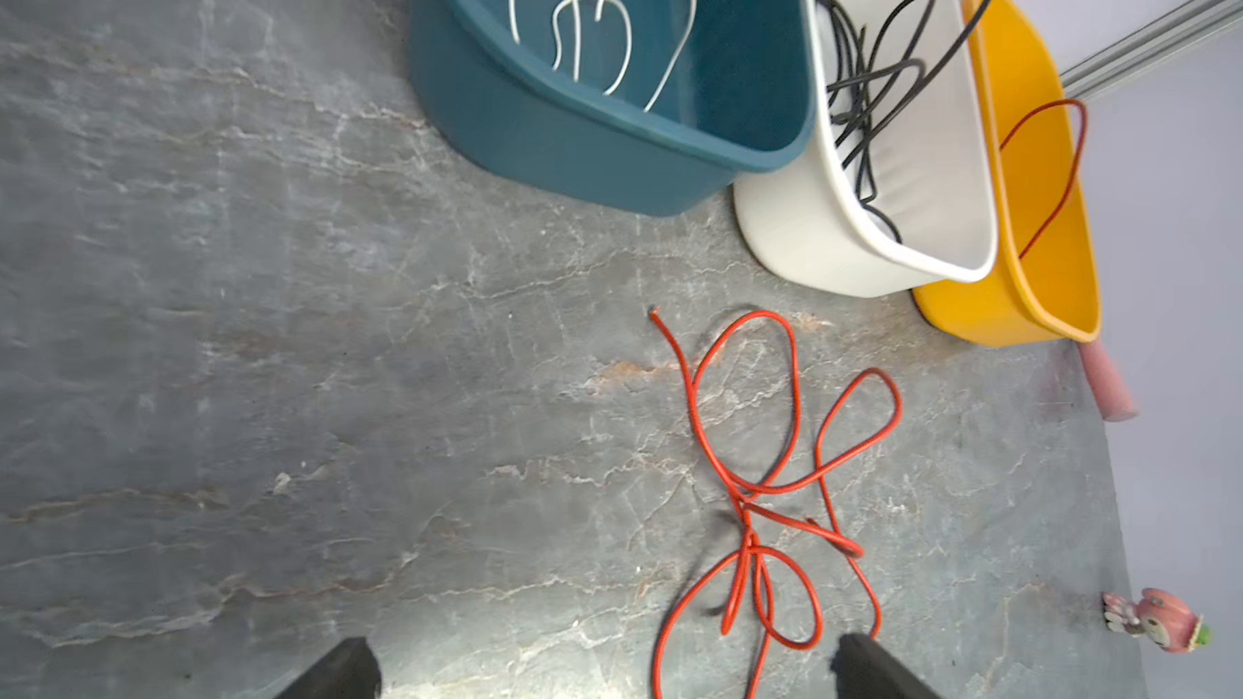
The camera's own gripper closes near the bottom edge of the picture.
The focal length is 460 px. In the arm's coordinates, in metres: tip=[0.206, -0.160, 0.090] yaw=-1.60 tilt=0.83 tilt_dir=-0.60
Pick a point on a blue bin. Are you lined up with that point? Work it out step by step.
Blue bin: at (539, 126)
Going straight down, the gripper lands at: (473, 601)
Gap right in the image ≈ -0.001 m
Gap up in the image ≈ 0.143 m
Image right, in the arm's axes = (cos(yaw), sin(yaw)) = (cos(-1.60), sin(-1.60)) = (-0.029, -1.000)
Image up, in the arm's axes = (-sin(yaw), cos(yaw)) = (1.000, -0.029)
Move = gap right × image right + gap up × image up = -0.001 × (-0.029, -1.000) + 0.143 × (1.000, -0.029) = (0.143, -0.003) m
Target = tip + move = (0.206, -0.160) + (0.143, -0.003) = (0.349, -0.163) m
Distance to move = √(0.143² + (-0.003)²) = 0.143 m
Lined up (within 0.02 m)? 0.143 ≥ 0.02, so no
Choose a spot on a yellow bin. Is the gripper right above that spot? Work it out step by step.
Yellow bin: at (1017, 311)
Going straight down, the gripper lands at: (473, 601)
Gap right in the image ≈ 0.326 m
Gap up in the image ≈ 0.145 m
Image right, in the arm's axes = (cos(yaw), sin(yaw)) = (cos(-1.60), sin(-1.60)) = (-0.029, -1.000)
Image up, in the arm's axes = (-sin(yaw), cos(yaw)) = (1.000, -0.029)
Move = gap right × image right + gap up × image up = 0.326 × (-0.029, -1.000) + 0.145 × (1.000, -0.029) = (0.136, -0.330) m
Target = tip + move = (0.206, -0.160) + (0.136, -0.330) = (0.342, -0.490) m
Distance to move = √(0.136² + (-0.330)²) = 0.357 m
Lined up (within 0.02 m)? 0.357 ≥ 0.02, so no
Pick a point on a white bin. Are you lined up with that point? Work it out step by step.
White bin: at (812, 234)
Going straight down, the gripper lands at: (473, 601)
Gap right in the image ≈ 0.140 m
Gap up in the image ≈ 0.148 m
Image right, in the arm's axes = (cos(yaw), sin(yaw)) = (cos(-1.60), sin(-1.60)) = (-0.029, -1.000)
Image up, in the arm's axes = (-sin(yaw), cos(yaw)) = (1.000, -0.029)
Move = gap right × image right + gap up × image up = 0.140 × (-0.029, -1.000) + 0.148 × (1.000, -0.029) = (0.144, -0.144) m
Target = tip + move = (0.206, -0.160) + (0.144, -0.144) = (0.350, -0.304) m
Distance to move = √(0.144² + (-0.144)²) = 0.204 m
Lined up (within 0.02 m)? 0.204 ≥ 0.02, so no
